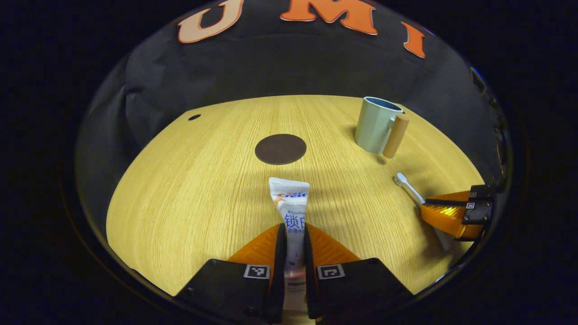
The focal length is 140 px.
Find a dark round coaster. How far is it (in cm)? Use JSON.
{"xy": [280, 149], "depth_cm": 28.2}
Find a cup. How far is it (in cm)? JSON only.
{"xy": [382, 122], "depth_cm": 21.7}
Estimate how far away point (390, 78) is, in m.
0.403
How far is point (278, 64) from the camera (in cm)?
39.1
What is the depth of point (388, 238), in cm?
14.3
